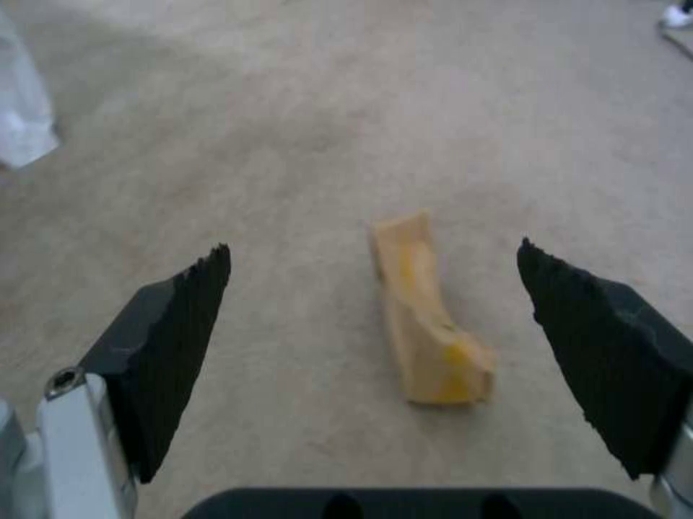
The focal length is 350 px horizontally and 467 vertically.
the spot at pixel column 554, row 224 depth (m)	0.533
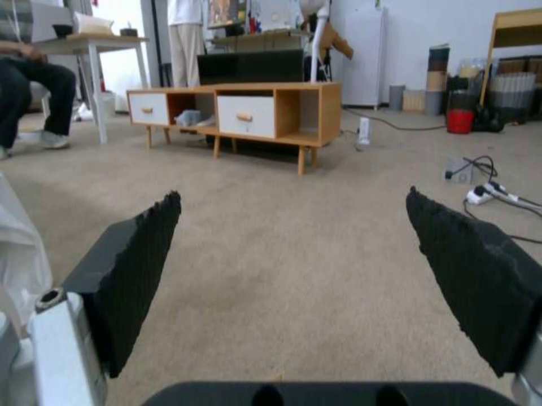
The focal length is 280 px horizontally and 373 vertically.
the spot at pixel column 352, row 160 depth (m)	1.871
